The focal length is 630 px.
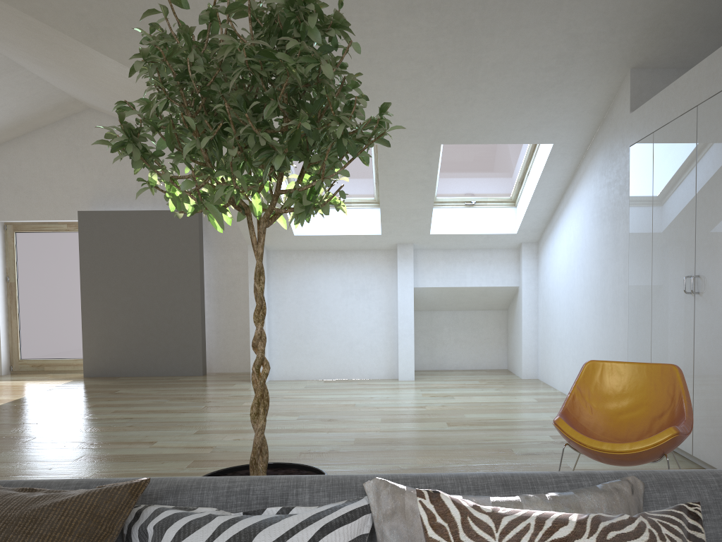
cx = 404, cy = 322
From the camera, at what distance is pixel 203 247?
8.75 meters

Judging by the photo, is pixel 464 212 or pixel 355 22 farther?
pixel 464 212

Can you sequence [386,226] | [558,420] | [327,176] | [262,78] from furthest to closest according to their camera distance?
[386,226]
[558,420]
[327,176]
[262,78]

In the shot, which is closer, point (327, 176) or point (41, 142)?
point (327, 176)

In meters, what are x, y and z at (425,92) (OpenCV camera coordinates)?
(0.17, -1.89, 5.13)

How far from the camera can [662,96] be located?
14.2 feet

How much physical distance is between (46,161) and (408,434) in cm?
694

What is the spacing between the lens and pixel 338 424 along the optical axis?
532 centimetres

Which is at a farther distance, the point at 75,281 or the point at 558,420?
the point at 75,281

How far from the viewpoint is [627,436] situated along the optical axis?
132 inches

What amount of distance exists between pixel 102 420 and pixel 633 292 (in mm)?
4677

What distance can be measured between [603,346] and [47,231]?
774 cm

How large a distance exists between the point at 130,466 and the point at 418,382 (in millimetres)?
4160

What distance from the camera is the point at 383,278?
7.98m

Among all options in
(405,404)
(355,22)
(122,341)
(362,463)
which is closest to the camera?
(362,463)

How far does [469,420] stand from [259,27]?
4.18 m

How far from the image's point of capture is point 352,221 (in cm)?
755

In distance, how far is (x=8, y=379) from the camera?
8372 millimetres

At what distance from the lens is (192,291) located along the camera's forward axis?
8.46 metres

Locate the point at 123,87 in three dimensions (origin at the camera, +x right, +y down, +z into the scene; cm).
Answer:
(-260, -219, 581)

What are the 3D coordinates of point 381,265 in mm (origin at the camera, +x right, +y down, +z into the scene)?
(-296, -729, 7969)

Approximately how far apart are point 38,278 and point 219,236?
2.71 meters

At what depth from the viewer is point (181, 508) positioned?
1.41 metres
